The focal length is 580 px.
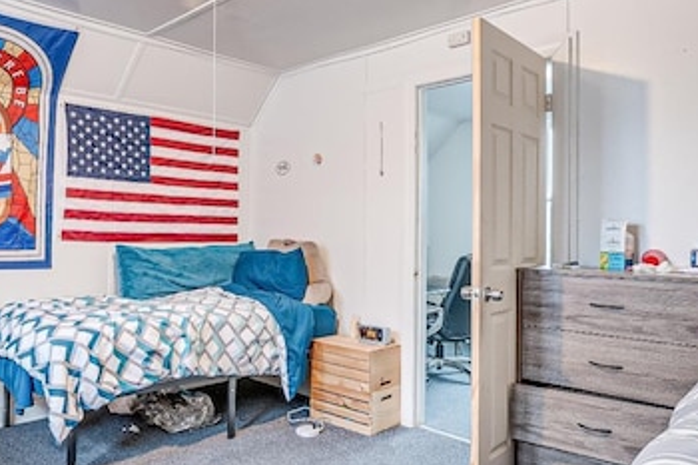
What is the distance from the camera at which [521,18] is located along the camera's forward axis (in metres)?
3.48

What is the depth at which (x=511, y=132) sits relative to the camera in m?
2.86

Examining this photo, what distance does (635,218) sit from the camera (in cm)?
314

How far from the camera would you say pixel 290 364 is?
3.67 metres

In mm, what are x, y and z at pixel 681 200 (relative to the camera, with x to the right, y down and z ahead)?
(1529, -153, 3045)

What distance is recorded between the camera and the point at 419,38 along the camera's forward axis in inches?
152

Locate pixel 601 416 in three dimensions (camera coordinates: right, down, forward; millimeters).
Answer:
(1030, 772, 2658)

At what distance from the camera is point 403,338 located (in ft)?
12.8

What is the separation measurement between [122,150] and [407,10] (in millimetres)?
2151

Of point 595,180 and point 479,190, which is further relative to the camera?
point 595,180

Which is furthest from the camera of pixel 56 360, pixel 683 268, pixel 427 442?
pixel 427 442

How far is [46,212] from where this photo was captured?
3.52 metres

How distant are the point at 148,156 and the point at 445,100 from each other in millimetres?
2805

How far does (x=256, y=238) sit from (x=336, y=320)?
1.16 meters

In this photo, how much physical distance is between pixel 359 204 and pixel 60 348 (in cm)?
232

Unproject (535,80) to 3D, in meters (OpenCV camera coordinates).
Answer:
(0.91, -0.77, 3.13)

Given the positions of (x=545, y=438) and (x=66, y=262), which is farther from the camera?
(x=66, y=262)

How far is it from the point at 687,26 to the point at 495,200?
1.30 metres

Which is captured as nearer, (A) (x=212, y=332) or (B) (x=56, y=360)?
(B) (x=56, y=360)

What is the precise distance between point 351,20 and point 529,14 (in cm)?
100

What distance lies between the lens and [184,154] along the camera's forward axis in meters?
4.41

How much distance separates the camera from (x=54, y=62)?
136 inches

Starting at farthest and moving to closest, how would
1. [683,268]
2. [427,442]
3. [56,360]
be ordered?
1. [427,442]
2. [683,268]
3. [56,360]
